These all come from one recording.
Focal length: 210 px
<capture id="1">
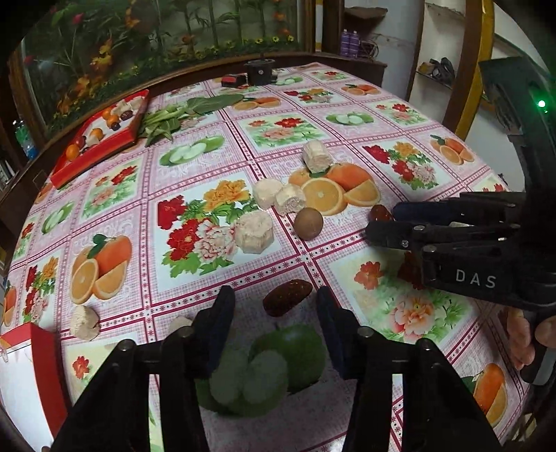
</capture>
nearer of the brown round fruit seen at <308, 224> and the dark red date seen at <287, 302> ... The dark red date
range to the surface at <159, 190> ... 7.7 in
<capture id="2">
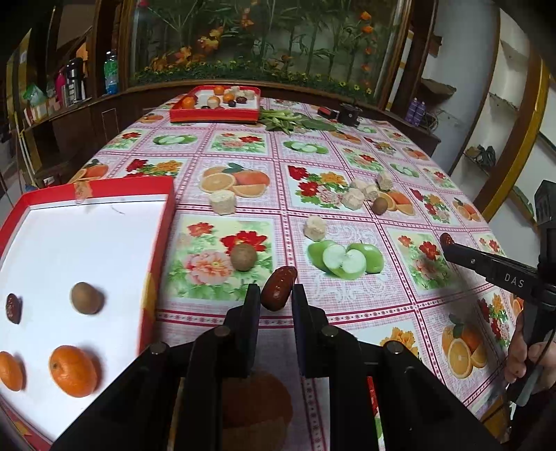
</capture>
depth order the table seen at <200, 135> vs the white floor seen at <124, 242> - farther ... The table
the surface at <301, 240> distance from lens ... 8.1 in
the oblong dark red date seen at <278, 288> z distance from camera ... 4.7 in
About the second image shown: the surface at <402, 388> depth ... 1.7 in
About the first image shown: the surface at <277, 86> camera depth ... 15.4 in
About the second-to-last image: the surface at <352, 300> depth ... 5.0 in
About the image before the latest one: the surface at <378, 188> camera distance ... 7.4 in
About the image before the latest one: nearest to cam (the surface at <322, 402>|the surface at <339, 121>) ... The surface at <322, 402>
